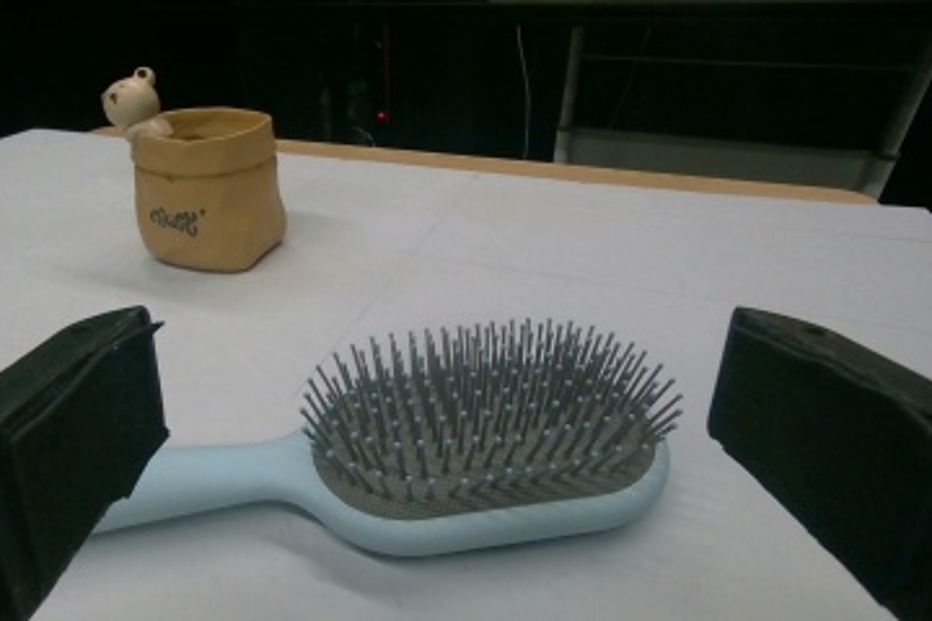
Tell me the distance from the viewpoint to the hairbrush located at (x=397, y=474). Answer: 16.6 cm
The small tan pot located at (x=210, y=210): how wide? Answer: 7.8 cm
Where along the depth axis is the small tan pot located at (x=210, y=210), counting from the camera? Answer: 30.1 cm
